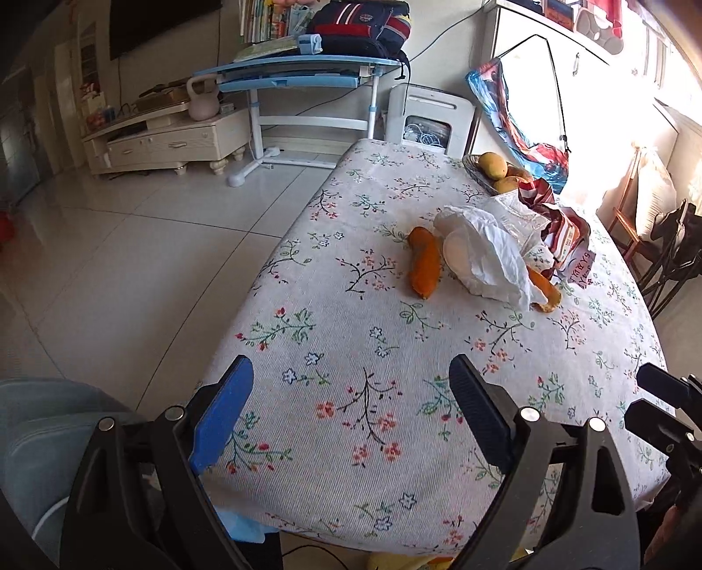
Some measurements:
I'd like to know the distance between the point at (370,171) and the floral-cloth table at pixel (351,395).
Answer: 0.280 m
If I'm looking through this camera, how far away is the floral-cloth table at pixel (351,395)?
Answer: 0.148 m
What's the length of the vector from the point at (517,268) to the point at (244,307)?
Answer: 0.194 m
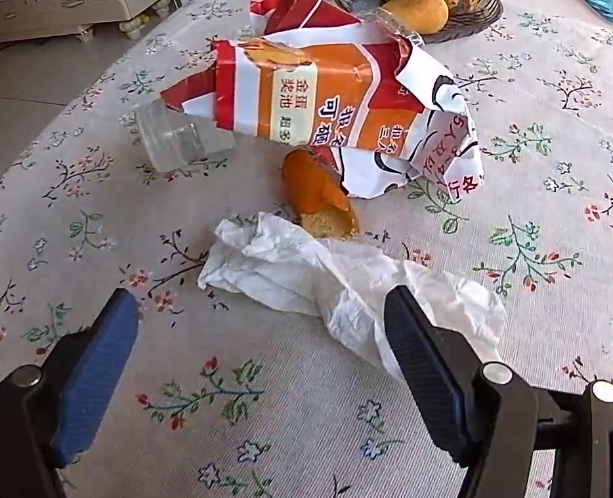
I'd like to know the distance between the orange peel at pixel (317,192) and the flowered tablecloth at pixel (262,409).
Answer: 0.098 m
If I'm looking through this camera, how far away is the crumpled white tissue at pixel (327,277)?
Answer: 0.161 m
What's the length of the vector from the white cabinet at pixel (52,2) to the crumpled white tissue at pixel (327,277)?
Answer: 1.754 m
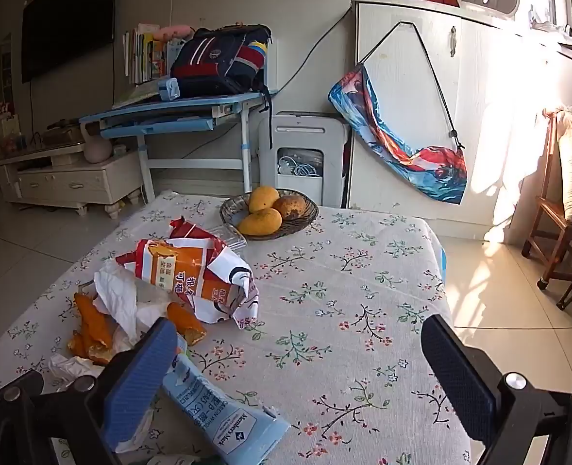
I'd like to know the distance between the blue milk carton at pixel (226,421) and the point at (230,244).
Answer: 0.282 m
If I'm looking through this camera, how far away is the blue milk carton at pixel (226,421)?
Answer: 0.143 m
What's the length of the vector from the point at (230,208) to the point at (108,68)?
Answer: 1.651 m
